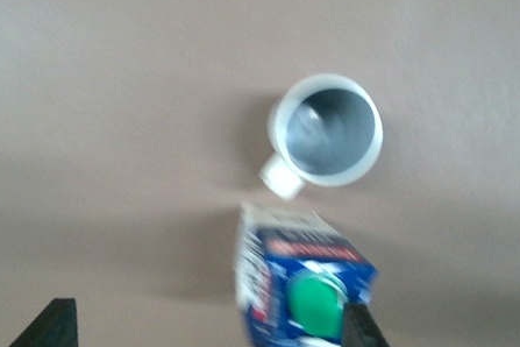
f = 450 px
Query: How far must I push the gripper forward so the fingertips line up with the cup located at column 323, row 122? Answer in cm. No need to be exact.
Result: ~30 cm.
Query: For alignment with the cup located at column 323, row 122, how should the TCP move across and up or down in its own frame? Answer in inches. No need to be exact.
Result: Right: 4 in, then up: 3 in.
